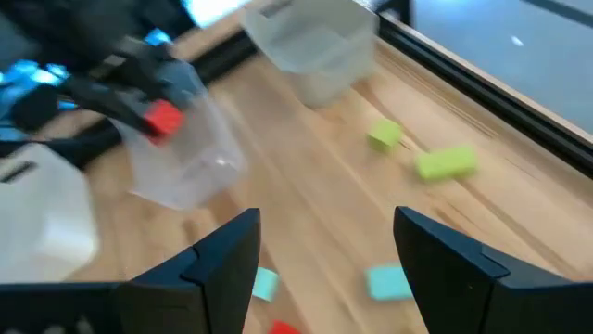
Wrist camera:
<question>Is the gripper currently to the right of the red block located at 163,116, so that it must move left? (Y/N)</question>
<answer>Y</answer>
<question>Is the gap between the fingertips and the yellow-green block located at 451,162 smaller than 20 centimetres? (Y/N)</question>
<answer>N</answer>
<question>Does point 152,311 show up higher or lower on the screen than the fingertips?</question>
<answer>lower</answer>
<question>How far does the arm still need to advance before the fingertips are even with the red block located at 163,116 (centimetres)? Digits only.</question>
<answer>22.7</answer>
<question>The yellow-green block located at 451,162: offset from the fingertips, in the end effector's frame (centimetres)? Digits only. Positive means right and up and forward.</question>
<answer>15.5, -5.6, 21.8</answer>
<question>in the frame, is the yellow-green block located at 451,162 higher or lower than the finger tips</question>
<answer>higher</answer>
